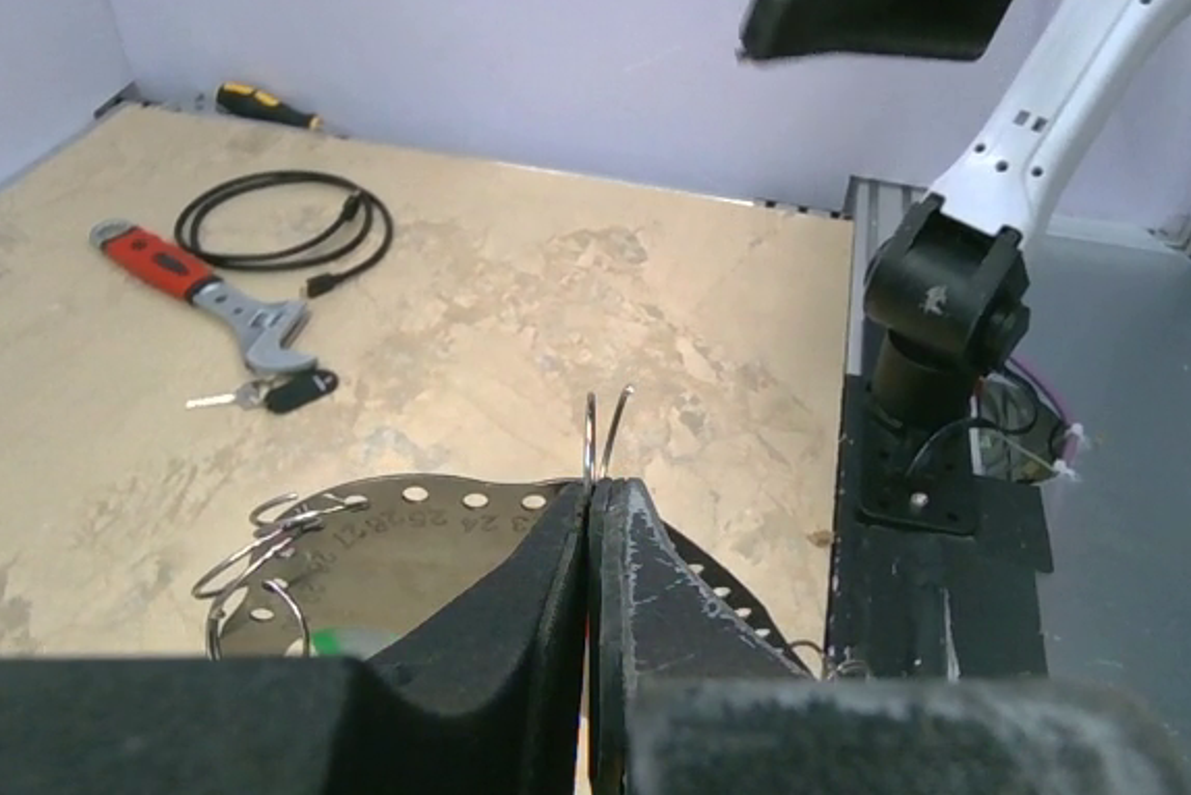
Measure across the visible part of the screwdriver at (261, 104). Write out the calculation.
True size: about 10.5 cm
Opposite edges: (216, 93), (321, 119)
Size in pixels = sqrt((321 - 216)^2 + (119 - 93)^2) = 108 px
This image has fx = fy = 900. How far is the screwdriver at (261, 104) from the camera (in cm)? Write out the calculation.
Distance from the camera = focal length * true size / size in pixels = 900 * 10.5 / 108 = 87.5 cm
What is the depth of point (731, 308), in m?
0.674
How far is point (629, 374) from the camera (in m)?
0.613
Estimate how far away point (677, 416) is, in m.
0.586
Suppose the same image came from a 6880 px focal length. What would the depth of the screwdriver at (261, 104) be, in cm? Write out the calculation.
Distance from the camera = focal length * true size / size in pixels = 6880 * 10.5 / 108 = 668.9 cm
